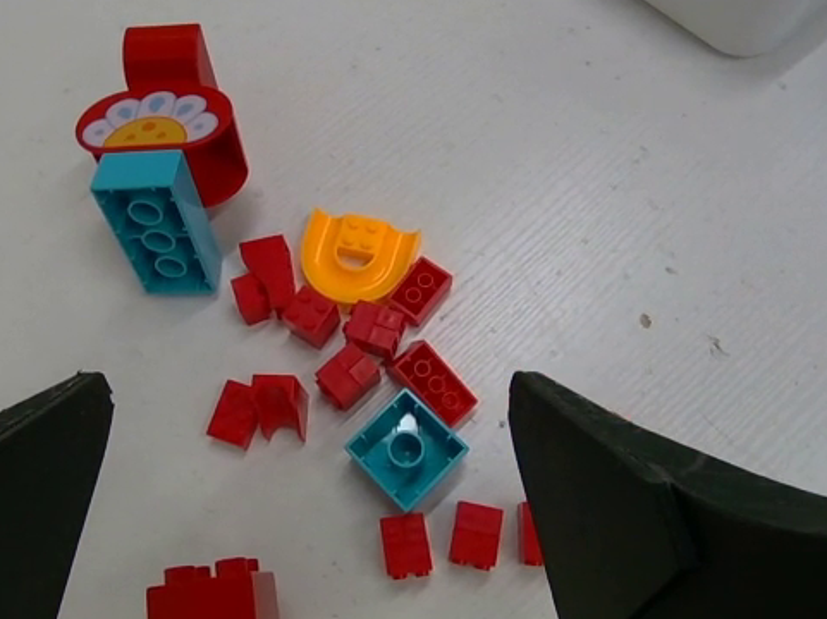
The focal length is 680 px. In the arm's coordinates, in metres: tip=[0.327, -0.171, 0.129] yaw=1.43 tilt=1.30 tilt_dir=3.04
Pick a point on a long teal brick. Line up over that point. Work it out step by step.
Long teal brick: at (155, 220)
Going straight down, the gripper lands at: (356, 470)
Error right in the picture ≈ -0.070 m
Error up in the picture ≈ 0.090 m
Picture right, in the arm's axes = (cos(yaw), sin(yaw)) = (cos(1.43), sin(1.43)) = (0.140, 0.990)
Picture up, in the arm's axes = (-sin(yaw), cos(yaw)) = (-0.990, 0.140)
Move = error right × picture right + error up × picture up = -0.070 × (0.140, 0.990) + 0.090 × (-0.990, 0.140) = (-0.099, -0.057) m
Goal = tip + move = (0.327, -0.171) + (-0.099, -0.057) = (0.228, -0.228) m
Length of the move = √((-0.099)² + (-0.057)²) = 0.114 m
Lined up before moving (within 0.02 m)? 0.114 ≥ 0.02, so no
